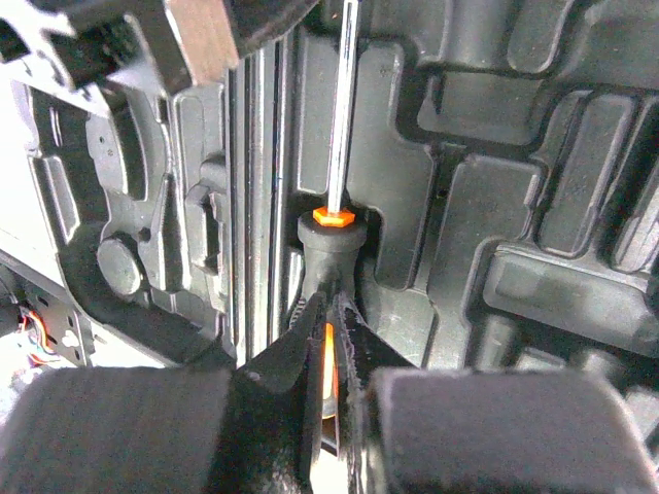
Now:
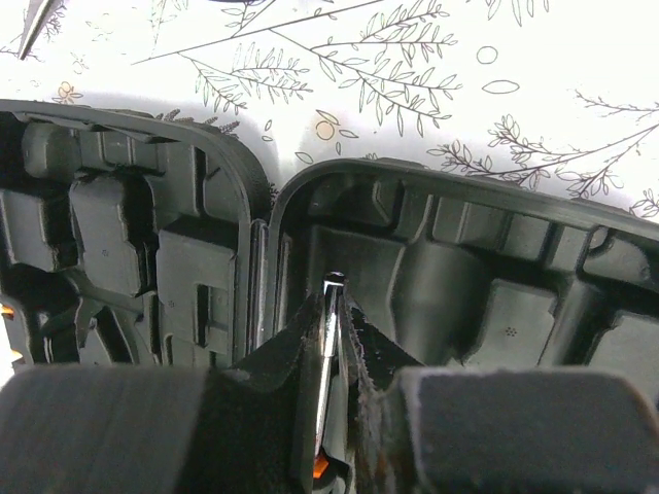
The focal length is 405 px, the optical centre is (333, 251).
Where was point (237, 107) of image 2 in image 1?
out of view
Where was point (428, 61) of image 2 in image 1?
out of view
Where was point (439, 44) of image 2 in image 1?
out of view
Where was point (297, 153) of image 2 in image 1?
out of view
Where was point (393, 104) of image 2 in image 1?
out of view
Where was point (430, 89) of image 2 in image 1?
out of view
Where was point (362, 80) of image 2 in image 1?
out of view
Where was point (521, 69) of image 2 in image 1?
out of view
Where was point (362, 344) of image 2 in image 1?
on the gripper
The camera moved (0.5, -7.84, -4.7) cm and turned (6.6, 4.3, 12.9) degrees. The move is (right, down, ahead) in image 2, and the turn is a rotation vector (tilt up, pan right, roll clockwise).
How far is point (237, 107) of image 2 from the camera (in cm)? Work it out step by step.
Match in image 1: out of view, so can't triangulate
Depth by eye: about 16.5 cm
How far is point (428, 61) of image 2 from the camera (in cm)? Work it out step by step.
Match in image 1: out of view, so can't triangulate
Depth by eye: about 13.7 cm
